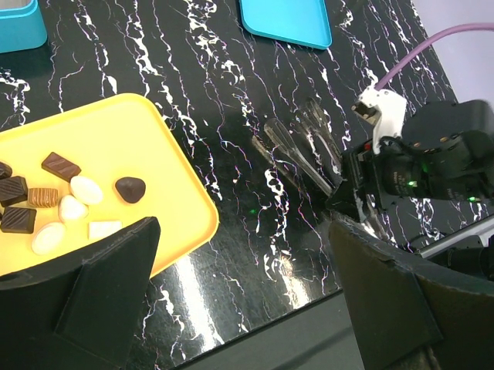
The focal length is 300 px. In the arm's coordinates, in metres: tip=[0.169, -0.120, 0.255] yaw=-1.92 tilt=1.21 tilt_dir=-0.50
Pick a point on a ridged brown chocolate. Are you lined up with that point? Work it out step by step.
Ridged brown chocolate: pixel (12, 186)
Spot straight below the gripper: (169, 259)
Gap right in the picture ≈ -0.169 m
Gap up in the picture ≈ 0.066 m
Picture right, in the arm's axes = (cos(yaw), sin(yaw)) = (cos(-1.92), sin(-1.92)) = (-0.342, -0.940)
Picture up, in the arm's axes = (-sin(yaw), cos(yaw)) = (0.940, -0.342)
Move = gap right × picture right + gap up × picture up = -0.169 × (-0.342, -0.940) + 0.066 × (0.940, -0.342) = (0.120, 0.136) m
Target = tip + move = (0.169, -0.120) + (0.120, 0.136) = (0.289, 0.016) m
Length of the move = √(0.120² + 0.136²) = 0.181 m
Lined up (within 0.02 m)? 0.181 ≥ 0.02, so no
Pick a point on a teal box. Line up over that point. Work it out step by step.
Teal box: pixel (23, 31)
Spot straight below the gripper: (169, 259)
Gap right in the picture ≈ -0.194 m
Gap up in the picture ≈ 0.251 m
Picture right, in the arm's axes = (cos(yaw), sin(yaw)) = (cos(-1.92), sin(-1.92)) = (-0.342, -0.940)
Picture up, in the arm's axes = (-sin(yaw), cos(yaw)) = (0.940, -0.342)
Move = gap right × picture right + gap up × picture up = -0.194 × (-0.342, -0.940) + 0.251 × (0.940, -0.342) = (0.302, 0.097) m
Target = tip + move = (0.169, -0.120) + (0.302, 0.097) = (0.471, -0.023) m
Length of the move = √(0.302² + 0.097²) = 0.317 m
Lined up before moving (within 0.02 m)? 0.317 ≥ 0.02, so no
